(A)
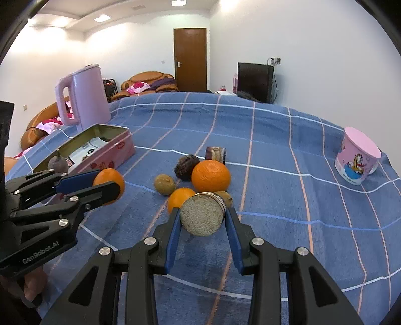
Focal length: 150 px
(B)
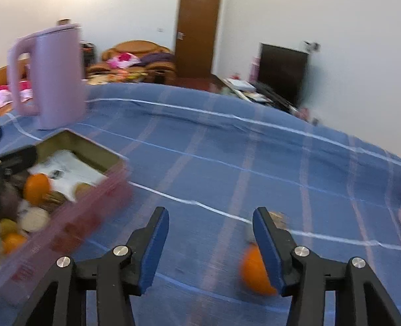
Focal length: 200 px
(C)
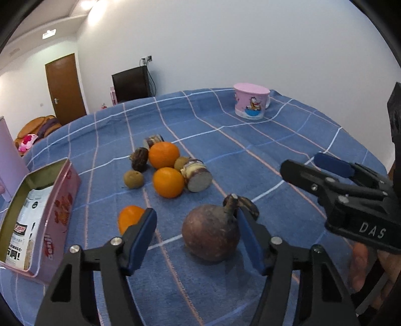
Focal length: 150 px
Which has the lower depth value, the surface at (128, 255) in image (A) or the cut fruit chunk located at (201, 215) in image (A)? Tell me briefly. Closer: the surface at (128, 255) in image (A)
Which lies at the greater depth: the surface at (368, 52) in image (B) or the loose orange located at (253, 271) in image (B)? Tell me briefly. Looks like the surface at (368, 52) in image (B).
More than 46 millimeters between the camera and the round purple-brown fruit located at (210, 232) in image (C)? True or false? True
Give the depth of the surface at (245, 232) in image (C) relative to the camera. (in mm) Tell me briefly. About 88 millimeters from the camera.
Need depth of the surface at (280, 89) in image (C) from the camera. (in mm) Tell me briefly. Close to 798 millimeters.
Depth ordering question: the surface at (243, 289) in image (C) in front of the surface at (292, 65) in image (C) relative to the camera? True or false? True
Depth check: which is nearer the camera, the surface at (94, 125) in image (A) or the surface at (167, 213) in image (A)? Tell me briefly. Should be the surface at (167, 213) in image (A).
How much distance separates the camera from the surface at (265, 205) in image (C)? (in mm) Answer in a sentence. I'd say 165 millimeters.
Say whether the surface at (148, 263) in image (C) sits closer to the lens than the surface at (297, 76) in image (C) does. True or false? True
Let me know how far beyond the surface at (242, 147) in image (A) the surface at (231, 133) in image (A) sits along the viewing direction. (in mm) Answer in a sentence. Depth difference is 43 millimeters.
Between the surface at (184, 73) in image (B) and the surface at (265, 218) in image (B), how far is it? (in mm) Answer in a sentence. I'd say 4402 millimeters.
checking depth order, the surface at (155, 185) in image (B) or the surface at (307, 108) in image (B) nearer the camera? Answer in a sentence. The surface at (155, 185) in image (B) is the nearer one.
